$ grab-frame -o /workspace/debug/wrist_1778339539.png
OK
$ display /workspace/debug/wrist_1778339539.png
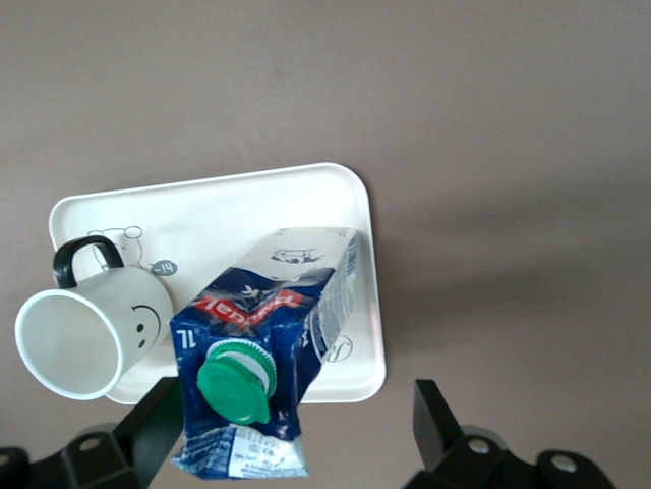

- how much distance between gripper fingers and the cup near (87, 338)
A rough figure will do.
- roughly 0.28 m
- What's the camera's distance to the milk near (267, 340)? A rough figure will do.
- 0.17 m from the camera.
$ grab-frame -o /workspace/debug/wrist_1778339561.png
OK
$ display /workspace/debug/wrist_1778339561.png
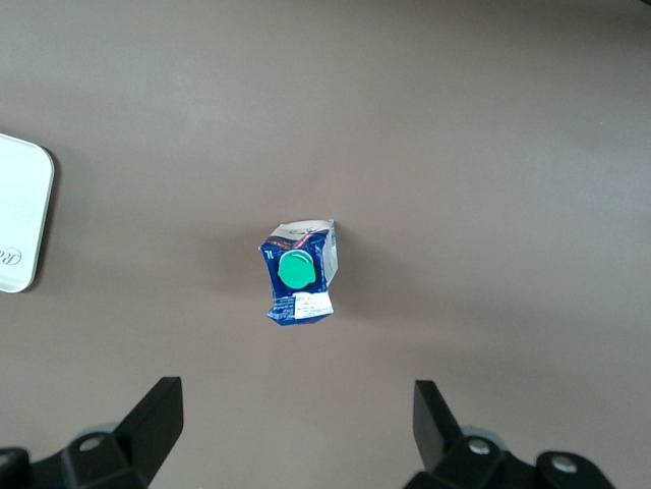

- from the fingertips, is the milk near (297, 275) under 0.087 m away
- No.
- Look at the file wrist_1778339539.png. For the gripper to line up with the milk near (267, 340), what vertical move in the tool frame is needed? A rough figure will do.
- Looks like 0.02 m up.
